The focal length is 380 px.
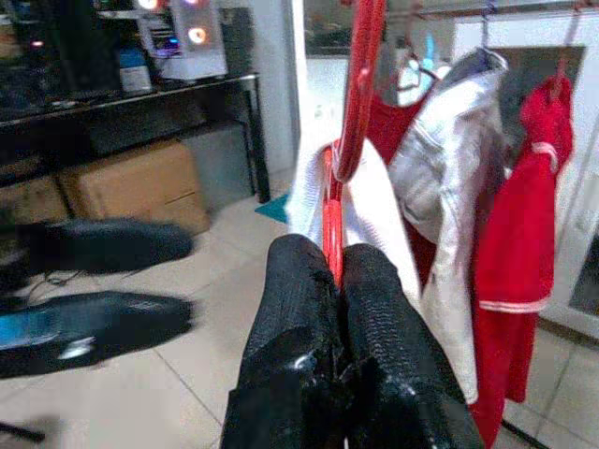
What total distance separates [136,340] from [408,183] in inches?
17.11

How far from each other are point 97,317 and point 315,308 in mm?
121

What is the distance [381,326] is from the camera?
0.064 meters

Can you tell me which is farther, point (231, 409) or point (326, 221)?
point (326, 221)

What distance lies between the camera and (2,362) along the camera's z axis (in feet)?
0.435

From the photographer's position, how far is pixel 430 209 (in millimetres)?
521

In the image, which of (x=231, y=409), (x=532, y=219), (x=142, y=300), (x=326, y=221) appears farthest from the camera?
(x=532, y=219)

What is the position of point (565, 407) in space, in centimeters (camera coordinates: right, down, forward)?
(63.5, 45.0, 90.8)

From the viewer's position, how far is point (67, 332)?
0.142 metres

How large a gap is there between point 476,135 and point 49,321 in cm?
49.2

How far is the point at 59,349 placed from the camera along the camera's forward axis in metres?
0.137

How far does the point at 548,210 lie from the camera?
15.85 inches

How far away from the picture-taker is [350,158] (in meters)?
0.078

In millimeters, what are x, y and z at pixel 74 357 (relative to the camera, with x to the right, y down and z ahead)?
(-84, 51, 139)

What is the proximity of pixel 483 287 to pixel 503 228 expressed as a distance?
0.074 meters

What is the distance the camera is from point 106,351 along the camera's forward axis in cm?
14.8

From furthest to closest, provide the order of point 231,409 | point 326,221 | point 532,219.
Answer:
point 532,219
point 326,221
point 231,409

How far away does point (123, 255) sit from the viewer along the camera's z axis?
6.89 inches

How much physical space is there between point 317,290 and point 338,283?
11mm

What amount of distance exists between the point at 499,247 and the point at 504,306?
6.8 centimetres

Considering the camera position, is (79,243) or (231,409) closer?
(231,409)

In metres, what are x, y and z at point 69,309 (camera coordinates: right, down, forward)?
(-0.092, 0.035, 0.150)

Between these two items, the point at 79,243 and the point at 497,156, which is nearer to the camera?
the point at 79,243
